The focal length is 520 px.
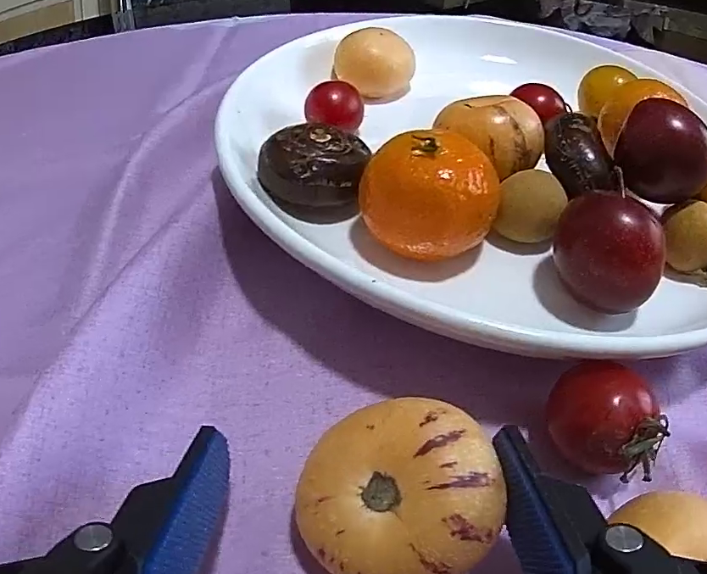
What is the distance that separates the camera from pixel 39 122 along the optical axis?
0.291m

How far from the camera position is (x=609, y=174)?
0.171m

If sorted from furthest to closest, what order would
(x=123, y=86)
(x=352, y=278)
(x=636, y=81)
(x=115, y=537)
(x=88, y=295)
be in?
(x=123, y=86) → (x=636, y=81) → (x=88, y=295) → (x=352, y=278) → (x=115, y=537)

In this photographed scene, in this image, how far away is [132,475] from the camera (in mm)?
131

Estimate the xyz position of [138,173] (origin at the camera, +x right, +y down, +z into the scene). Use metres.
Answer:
(-0.097, -0.052, 0.218)

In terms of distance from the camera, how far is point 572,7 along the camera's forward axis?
1109 millimetres

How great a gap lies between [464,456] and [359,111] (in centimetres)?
17.2

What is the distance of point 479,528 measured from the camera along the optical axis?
96 mm

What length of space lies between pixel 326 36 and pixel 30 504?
0.261 m

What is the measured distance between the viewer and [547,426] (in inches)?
5.19

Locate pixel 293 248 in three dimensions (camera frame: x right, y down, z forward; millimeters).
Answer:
(-17, -11, 144)

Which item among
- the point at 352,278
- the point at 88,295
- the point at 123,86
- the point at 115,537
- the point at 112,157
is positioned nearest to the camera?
the point at 115,537

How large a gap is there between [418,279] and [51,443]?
0.409 feet

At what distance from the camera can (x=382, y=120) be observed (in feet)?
0.840

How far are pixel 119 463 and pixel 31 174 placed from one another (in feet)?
0.639

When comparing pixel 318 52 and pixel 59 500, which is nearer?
pixel 59 500

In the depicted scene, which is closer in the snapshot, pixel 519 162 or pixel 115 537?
pixel 115 537

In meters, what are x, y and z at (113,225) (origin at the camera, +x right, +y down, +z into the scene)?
(-0.099, -0.026, 0.199)

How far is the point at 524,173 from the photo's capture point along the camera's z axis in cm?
18.0

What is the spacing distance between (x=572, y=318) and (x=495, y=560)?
0.082 m

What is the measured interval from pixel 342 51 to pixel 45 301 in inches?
7.46

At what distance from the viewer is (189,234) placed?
0.180 meters

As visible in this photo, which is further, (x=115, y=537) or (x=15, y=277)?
(x=15, y=277)
